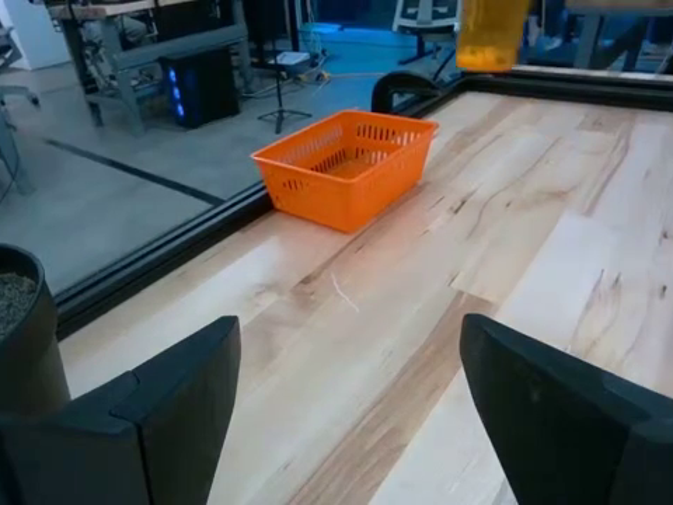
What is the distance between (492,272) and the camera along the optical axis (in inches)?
13.28

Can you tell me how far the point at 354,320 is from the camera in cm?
30.0

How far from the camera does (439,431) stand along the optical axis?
0.23 m

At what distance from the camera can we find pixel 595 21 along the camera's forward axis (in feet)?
4.97

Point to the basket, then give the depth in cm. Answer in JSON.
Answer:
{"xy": [345, 166], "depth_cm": 49.6}

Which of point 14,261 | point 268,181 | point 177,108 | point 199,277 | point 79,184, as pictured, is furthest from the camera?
point 177,108

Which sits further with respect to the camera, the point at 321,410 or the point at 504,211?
the point at 504,211

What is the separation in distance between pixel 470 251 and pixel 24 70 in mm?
5444

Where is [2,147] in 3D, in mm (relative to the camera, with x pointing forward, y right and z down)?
(2229, -1719, -537)

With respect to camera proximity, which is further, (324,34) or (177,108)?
(324,34)

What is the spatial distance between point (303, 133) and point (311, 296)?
0.19 metres

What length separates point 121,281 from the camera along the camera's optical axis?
0.33m

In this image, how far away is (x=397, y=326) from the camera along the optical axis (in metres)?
0.29

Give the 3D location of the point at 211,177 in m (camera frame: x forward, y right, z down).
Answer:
(2.470, -0.694, -0.412)

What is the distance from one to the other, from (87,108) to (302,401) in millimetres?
4204

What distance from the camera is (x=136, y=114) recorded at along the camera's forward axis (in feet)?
10.12

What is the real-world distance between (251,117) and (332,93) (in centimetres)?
73.8

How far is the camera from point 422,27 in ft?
10.32
